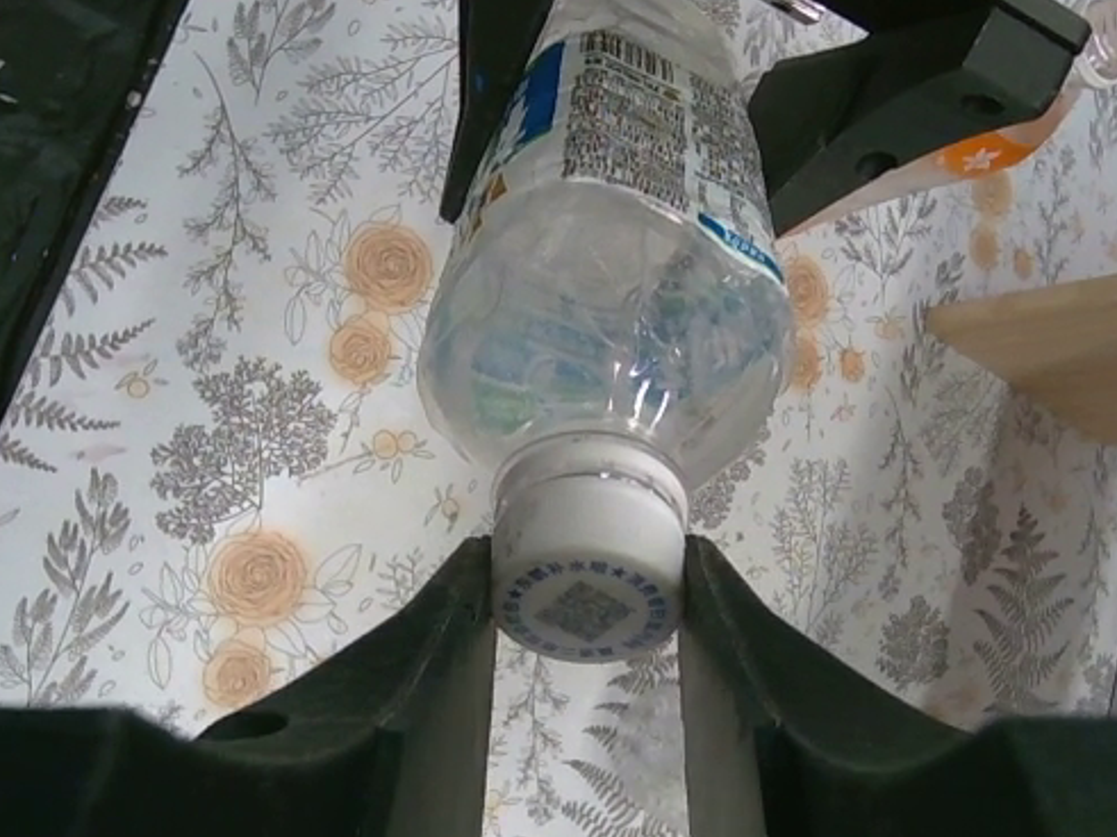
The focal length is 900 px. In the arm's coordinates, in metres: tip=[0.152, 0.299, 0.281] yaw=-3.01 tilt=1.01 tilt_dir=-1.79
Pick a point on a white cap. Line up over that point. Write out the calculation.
White cap: pixel (590, 503)
Spot straight below the gripper: (302, 517)
Error right in the image ≈ -0.010 m (measured parallel to the ground, though from here the point appears right of the landing spot)
Error up in the image ≈ 0.009 m
Image right, in the arm's axes = (cos(yaw), sin(yaw)) = (cos(-3.01), sin(-3.01)) = (-0.991, -0.131)
Image up, in the arm's axes = (-sin(yaw), cos(yaw)) = (0.131, -0.991)
Move = error right × image right + error up × image up = -0.010 × (-0.991, -0.131) + 0.009 × (0.131, -0.991) = (0.011, -0.008) m
New position = tip + move = (0.152, 0.299) + (0.011, -0.008) = (0.163, 0.291) m
Length of the move = √(0.011² + (-0.008)²) = 0.014 m
Lined up before the move (within 0.02 m)? 0.014 < 0.02, so yes
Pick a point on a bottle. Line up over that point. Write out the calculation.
Bottle: pixel (610, 337)
Spot straight below the gripper: (302, 517)
Error right in the image ≈ 0.002 m
Error up in the image ≈ 0.037 m
Image right, in the arm's axes = (cos(yaw), sin(yaw)) = (cos(-3.01), sin(-3.01)) = (-0.991, -0.131)
Image up, in the arm's axes = (-sin(yaw), cos(yaw)) = (0.131, -0.991)
Move = error right × image right + error up × image up = 0.002 × (-0.991, -0.131) + 0.037 × (0.131, -0.991) = (0.003, -0.037) m
New position = tip + move = (0.152, 0.299) + (0.003, -0.037) = (0.155, 0.262) m
Length of the move = √(0.003² + (-0.037)²) = 0.037 m
Lined up before the move (within 0.02 m)? 0.037 ≥ 0.02, so no
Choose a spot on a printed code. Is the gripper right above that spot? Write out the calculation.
Printed code: pixel (615, 46)
Spot straight below the gripper: (302, 517)
Error right in the image ≈ 0.020 m
Error up in the image ≈ 0.106 m
Image right, in the arm's axes = (cos(yaw), sin(yaw)) = (cos(-3.01), sin(-3.01)) = (-0.991, -0.131)
Image up, in the arm's axes = (-sin(yaw), cos(yaw)) = (0.131, -0.991)
Move = error right × image right + error up × image up = 0.020 × (-0.991, -0.131) + 0.106 × (0.131, -0.991) = (-0.006, -0.108) m
New position = tip + move = (0.152, 0.299) + (-0.006, -0.108) = (0.146, 0.191) m
Length of the move = √((-0.006)² + (-0.108)²) = 0.108 m
Lined up (within 0.02 m)? 0.108 ≥ 0.02, so no
